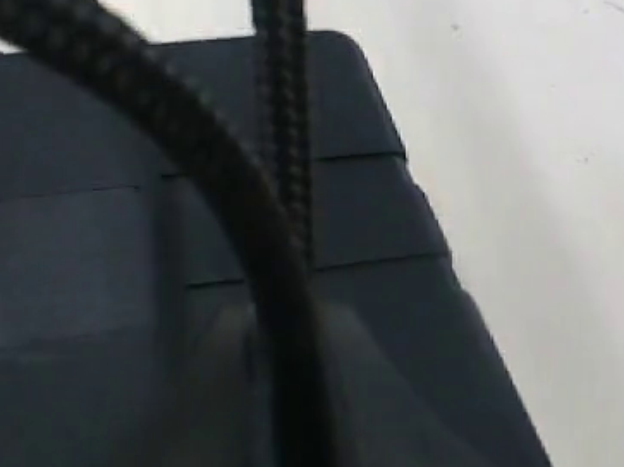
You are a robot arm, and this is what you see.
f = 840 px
[INFO] camera depth of the point at 466,215: 12.9 inches.
[INFO] the point at 561,95 observed depth: 14.9 inches.
[INFO] the point at 198,251 vs the point at 602,229 farther: The point at 602,229.
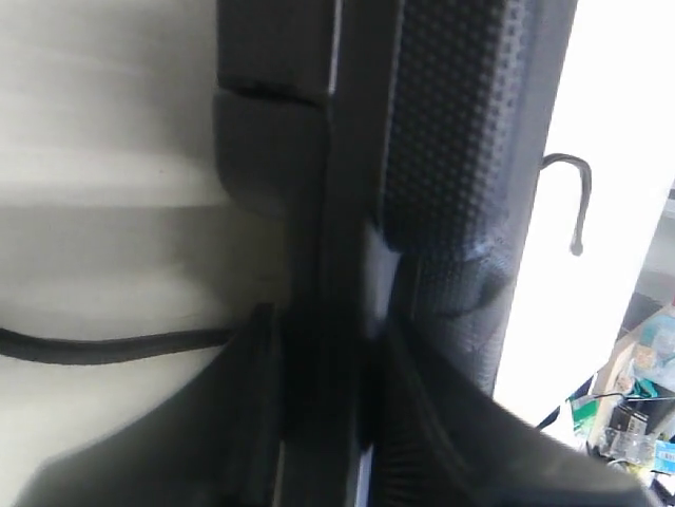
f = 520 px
[INFO] camera depth of the point at 193,315: 7.8 inches.
[INFO] the point at 98,245 observed depth: 6.5 inches.
[INFO] the point at 467,161 vs the point at 622,90 farther: The point at 622,90.
